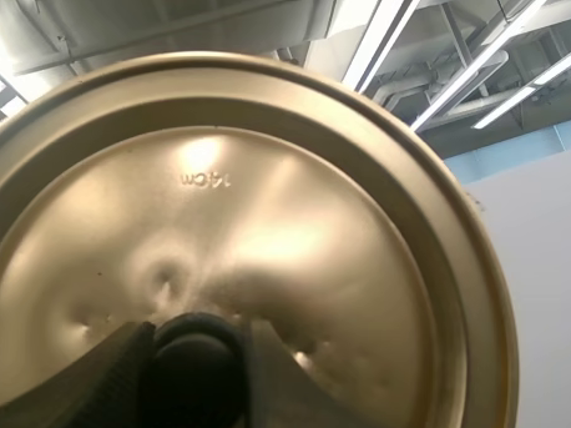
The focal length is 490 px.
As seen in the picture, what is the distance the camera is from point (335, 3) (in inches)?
92.57

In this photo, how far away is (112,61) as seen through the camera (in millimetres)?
2241

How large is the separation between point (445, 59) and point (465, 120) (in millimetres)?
922

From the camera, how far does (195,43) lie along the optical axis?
230.4 centimetres

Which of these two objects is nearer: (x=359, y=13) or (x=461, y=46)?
(x=359, y=13)

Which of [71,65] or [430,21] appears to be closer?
[71,65]

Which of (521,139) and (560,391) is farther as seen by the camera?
(521,139)

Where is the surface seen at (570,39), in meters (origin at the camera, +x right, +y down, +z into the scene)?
(2.394, -1.472, 4.254)

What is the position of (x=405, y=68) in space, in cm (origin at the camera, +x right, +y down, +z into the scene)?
(99.0, -120.9, 410.8)

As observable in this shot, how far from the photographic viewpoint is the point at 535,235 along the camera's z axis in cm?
58.9

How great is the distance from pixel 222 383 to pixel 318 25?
2606mm

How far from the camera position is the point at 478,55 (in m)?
3.60

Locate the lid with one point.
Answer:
(217, 197)

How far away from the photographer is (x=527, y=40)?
435.1 centimetres

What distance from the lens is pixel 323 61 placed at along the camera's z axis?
355.9 centimetres

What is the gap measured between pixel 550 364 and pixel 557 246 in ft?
0.45

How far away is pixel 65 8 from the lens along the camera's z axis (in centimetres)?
182.8

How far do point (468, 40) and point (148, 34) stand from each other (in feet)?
8.84
